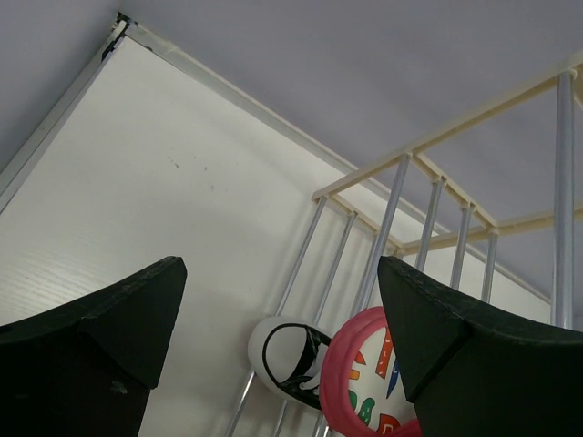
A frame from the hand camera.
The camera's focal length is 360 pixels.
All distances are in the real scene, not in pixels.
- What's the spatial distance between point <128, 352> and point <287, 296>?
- Somewhere around 403 mm.
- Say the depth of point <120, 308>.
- I'd say 94 mm.
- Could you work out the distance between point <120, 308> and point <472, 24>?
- 429 mm
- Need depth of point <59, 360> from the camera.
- Around 70 mm.
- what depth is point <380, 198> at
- The depth is 643 mm.
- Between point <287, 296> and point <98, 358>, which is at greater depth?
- Point <287, 296> is further.
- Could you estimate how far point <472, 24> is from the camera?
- Somewhere near 369 mm.
